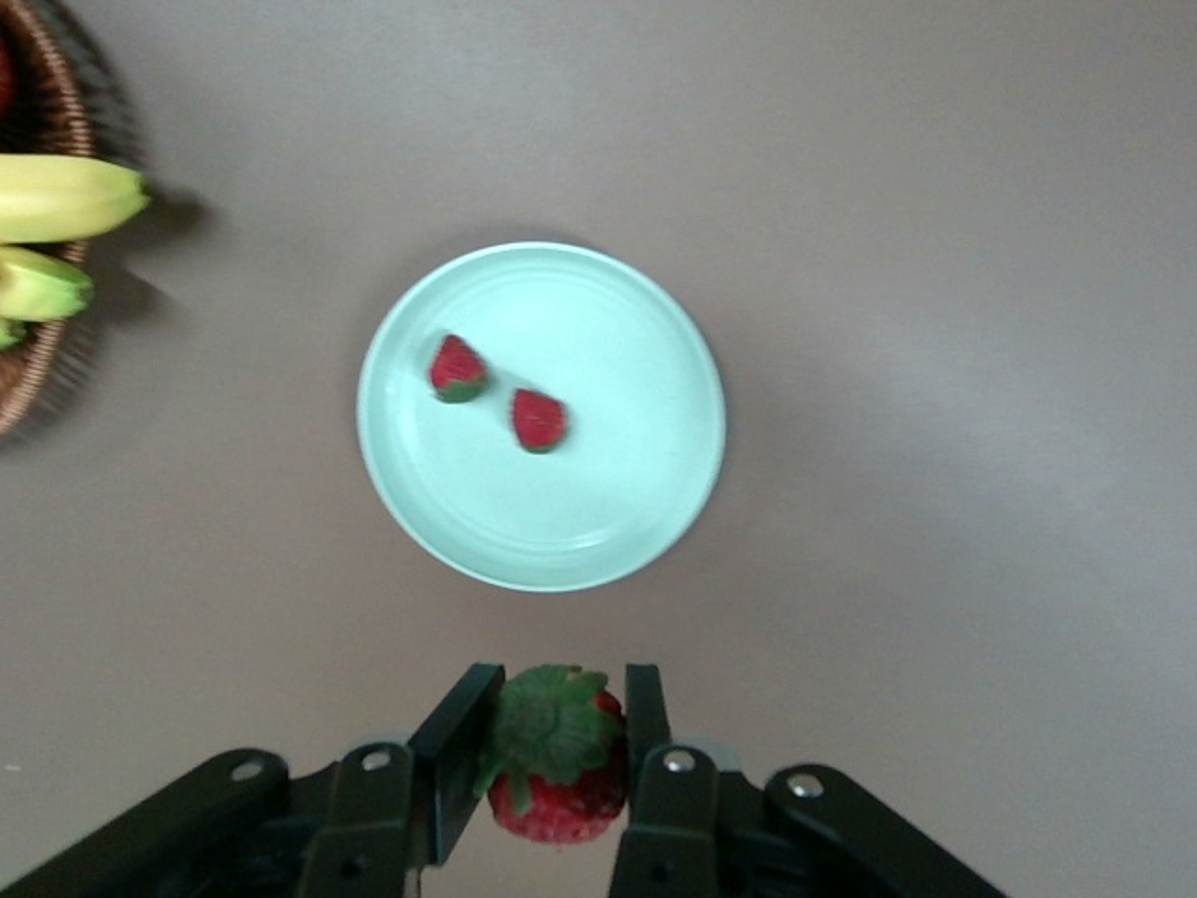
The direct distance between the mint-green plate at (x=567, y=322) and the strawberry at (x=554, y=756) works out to 29.9 centimeters.
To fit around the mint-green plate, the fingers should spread 20.0 centimeters.
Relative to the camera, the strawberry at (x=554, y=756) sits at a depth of 12.7 centimeters.
